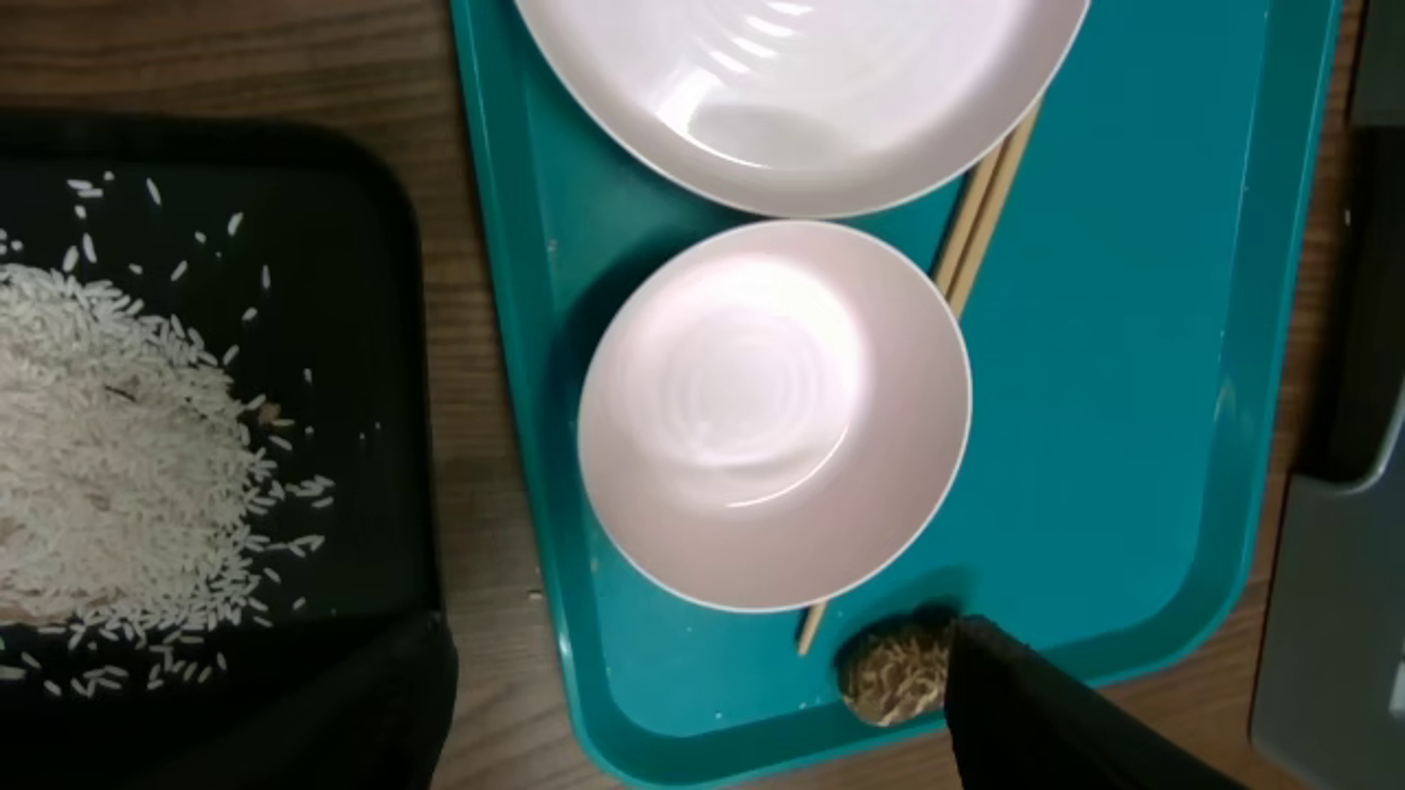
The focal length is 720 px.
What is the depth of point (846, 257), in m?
0.214
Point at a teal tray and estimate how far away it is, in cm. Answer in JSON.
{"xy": [1085, 545], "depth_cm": 30.9}
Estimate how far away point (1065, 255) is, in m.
0.268
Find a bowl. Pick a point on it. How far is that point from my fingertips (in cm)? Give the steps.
Where the fingertips would meet: at (698, 649), depth ≈ 9.5 cm
Bowl: at (773, 429), depth ≈ 25.0 cm
Ahead = object depth - fingertip depth = 25.0 - 9.5 = 15.5 cm
Right of the fingertips ≈ 2.5 cm
Down from the fingertips ≈ -2.3 cm
Total distance = √(ahead² + right² + down²) = √(15.5² + 2.5² + (-2.3)²) = 15.9 cm
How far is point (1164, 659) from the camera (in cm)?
32.2
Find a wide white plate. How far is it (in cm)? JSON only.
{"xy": [813, 108], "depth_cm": 22.7}
